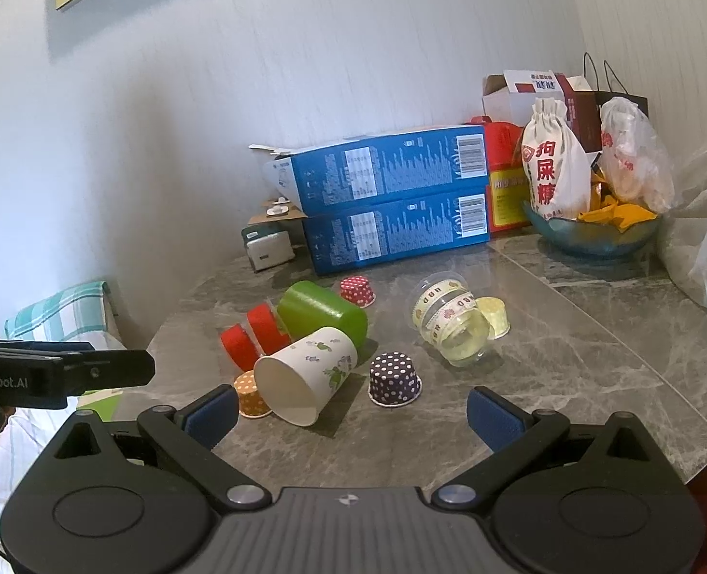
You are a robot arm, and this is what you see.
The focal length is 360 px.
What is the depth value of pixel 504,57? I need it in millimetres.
Approximately 698 millimetres.
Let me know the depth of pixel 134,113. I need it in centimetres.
I'd say 64.6 centimetres.
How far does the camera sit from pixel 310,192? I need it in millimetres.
Pixel 310,192 sits about 530 millimetres away.
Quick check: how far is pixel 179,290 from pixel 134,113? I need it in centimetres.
My estimate is 45.3 centimetres.
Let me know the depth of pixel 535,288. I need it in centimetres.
42.4 centimetres.
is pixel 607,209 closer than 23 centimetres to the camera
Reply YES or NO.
NO
